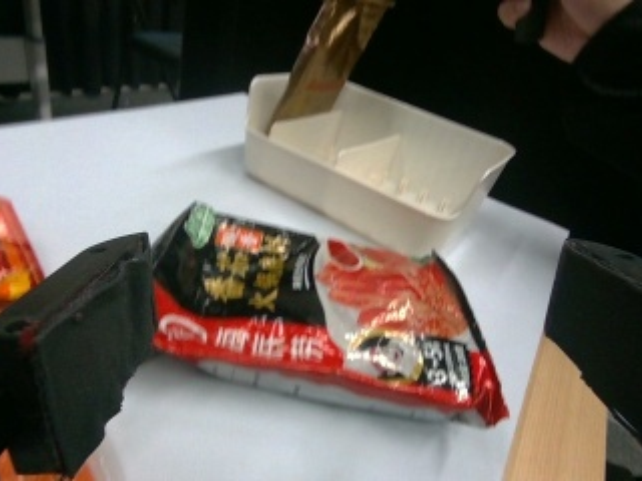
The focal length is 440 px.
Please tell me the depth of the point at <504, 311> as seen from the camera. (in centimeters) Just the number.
34.9
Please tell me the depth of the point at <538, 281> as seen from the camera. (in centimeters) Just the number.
40.3
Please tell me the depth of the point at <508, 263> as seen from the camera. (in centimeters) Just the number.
41.9
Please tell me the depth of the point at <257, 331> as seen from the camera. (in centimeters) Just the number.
24.0
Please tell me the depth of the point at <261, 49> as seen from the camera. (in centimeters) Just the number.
138.0
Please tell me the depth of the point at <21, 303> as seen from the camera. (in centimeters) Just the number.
6.3
